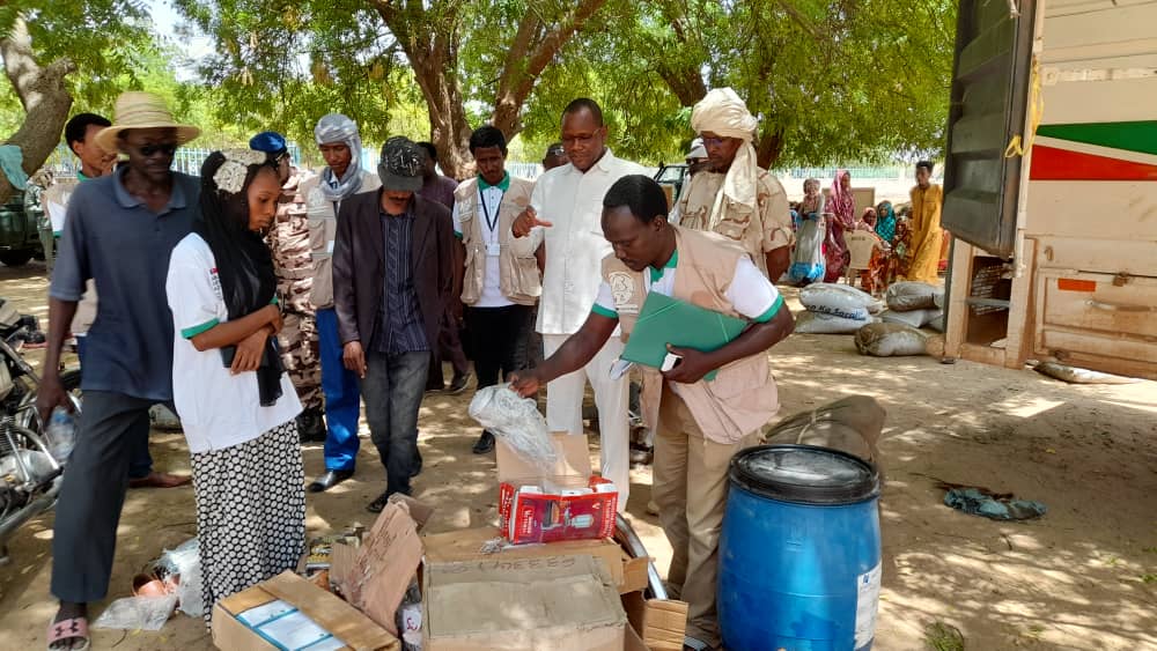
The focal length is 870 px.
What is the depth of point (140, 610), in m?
3.396
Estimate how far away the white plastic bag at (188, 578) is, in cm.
350.8
